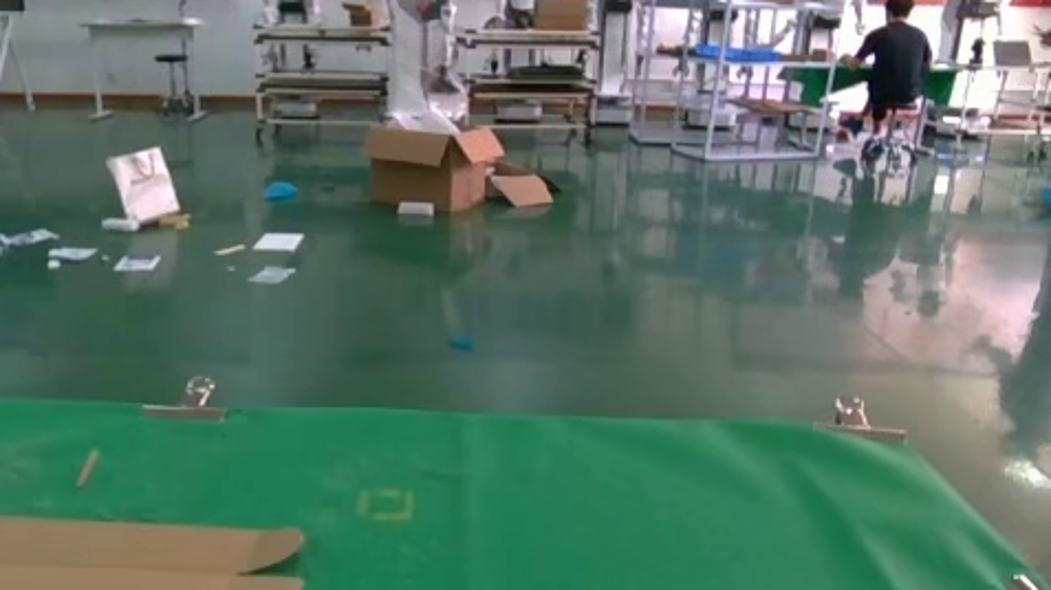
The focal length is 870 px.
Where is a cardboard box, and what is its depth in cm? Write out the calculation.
Location: (419, 166)
Endpoints: (370, 167), (485, 170)
Size in pixels = √((485 − 370)² + (170 − 167)²) = 115 px
Real size ≈ 63.4 cm
Depth = focal length × real size / size in pixels = 870 × 63.4 / 115 = 479.6 cm
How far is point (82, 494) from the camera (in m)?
0.643
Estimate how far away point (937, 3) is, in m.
6.702
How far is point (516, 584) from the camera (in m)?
0.554
